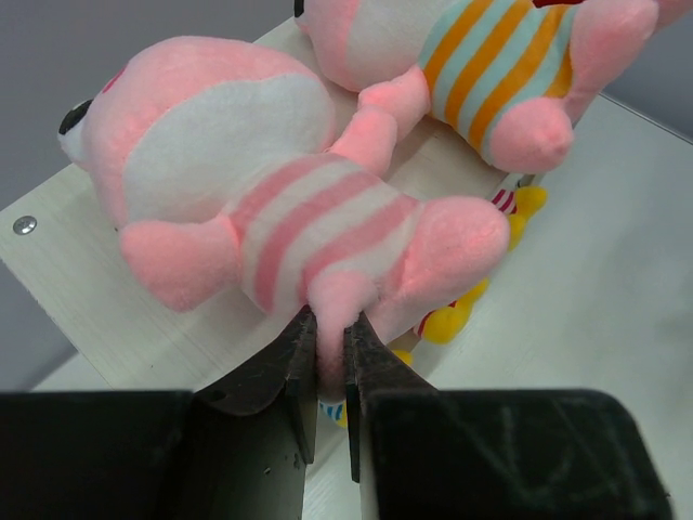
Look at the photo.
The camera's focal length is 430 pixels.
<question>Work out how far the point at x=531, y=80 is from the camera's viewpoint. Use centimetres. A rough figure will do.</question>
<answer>20 cm.</answer>
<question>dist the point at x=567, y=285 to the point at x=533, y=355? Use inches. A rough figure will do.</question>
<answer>5 in.</answer>
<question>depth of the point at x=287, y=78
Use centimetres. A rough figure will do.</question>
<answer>17 cm.</answer>
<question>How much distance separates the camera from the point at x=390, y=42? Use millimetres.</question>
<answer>218 mm.</answer>
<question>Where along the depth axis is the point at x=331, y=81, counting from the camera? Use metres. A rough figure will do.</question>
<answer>0.26 m.</answer>
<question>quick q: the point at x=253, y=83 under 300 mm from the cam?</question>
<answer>Yes.</answer>
